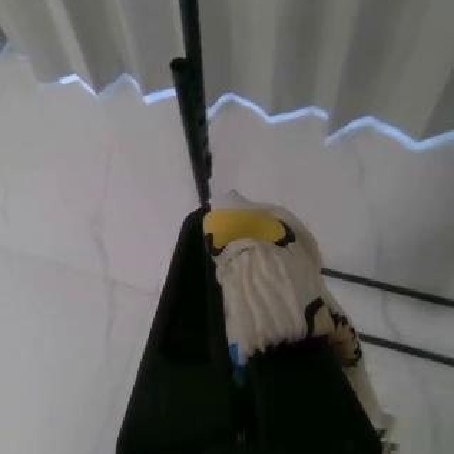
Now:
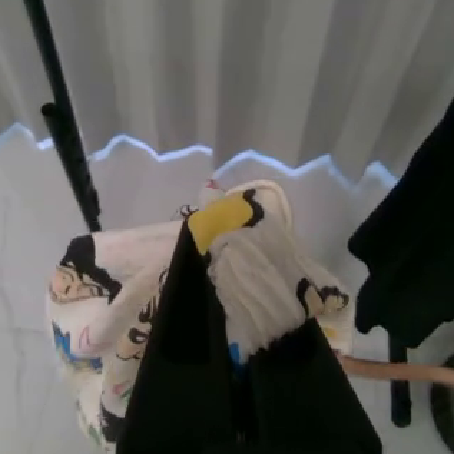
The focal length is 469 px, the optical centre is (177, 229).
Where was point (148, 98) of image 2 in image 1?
[265, 55]
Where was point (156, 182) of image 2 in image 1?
[263, 146]
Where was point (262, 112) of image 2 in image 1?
[392, 78]
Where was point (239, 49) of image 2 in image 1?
[379, 5]
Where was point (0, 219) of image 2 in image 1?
[103, 171]
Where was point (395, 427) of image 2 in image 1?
out of view
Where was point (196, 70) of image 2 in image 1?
[324, 28]
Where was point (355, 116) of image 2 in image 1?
out of view
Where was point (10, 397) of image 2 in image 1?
[100, 345]
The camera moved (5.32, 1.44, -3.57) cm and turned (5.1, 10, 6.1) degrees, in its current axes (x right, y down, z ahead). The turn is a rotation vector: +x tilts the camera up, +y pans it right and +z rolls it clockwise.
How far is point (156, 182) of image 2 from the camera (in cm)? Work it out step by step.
Same point in image 1: (263, 146)
Lens distortion: small
With the camera's turn undone = (263, 146) rotated by (-5.1, -10, -6.1) degrees = (173, 185)
Disparity in x = 173 - 156 = 17 px
Pixels from centre = 173 - 177 = -4 px
Depth = (focal length * move right - pixels from centre * move ahead) / disparity = (469 * 5.32 - (-4) * (-3.57)) / 17 = (2495.08 - 14.28) / 17 = 2480.8 / 17 = 145.9 cm
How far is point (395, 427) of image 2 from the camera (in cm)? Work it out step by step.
Same point in image 1: out of view, so can't triangulate
Depth by eye ≈ 112.0 cm
